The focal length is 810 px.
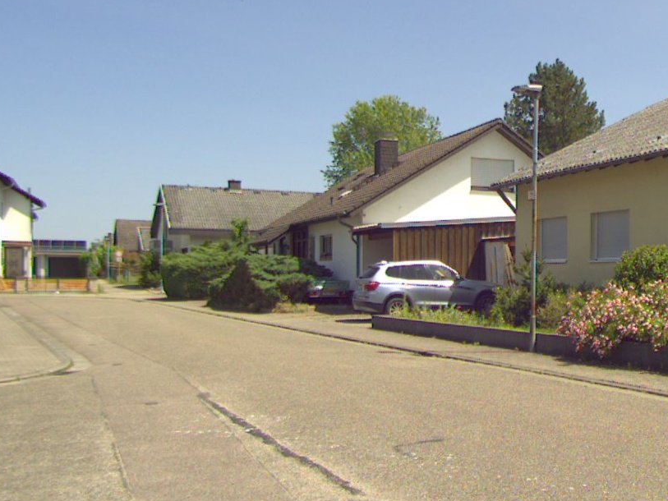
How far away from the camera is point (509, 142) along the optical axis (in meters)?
31.1

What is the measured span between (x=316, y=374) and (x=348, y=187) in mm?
22338

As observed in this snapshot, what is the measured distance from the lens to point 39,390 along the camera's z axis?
1005cm

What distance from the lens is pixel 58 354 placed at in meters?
14.0

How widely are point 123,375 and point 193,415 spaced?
10.5 ft

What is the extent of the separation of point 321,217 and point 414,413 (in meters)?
26.2

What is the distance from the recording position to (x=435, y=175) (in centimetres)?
3026

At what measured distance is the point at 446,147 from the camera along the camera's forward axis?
2983 centimetres

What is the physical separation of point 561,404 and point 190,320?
46.2 ft

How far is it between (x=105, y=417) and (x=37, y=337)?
9.48 m

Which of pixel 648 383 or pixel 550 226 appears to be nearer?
pixel 648 383

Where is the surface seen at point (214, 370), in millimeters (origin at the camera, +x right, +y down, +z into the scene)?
(-1647, 1643, 11902)

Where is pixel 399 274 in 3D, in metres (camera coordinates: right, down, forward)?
(1.90, 0.66, 22.90)

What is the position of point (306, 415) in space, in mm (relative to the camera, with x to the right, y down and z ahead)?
(-253, 1613, 8328)

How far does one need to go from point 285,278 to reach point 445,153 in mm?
7572

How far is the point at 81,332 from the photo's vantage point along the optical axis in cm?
1849

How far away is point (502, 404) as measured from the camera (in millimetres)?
8461

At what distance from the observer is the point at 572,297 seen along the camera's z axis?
15691 mm

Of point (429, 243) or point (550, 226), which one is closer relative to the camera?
point (550, 226)

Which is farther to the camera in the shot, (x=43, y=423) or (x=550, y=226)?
(x=550, y=226)

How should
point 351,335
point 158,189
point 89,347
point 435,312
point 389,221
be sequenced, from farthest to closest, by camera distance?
point 158,189 > point 389,221 > point 435,312 > point 351,335 > point 89,347

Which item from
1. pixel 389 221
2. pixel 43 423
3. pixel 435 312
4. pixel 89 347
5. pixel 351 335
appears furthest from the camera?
pixel 389 221

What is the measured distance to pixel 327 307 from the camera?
2633 centimetres
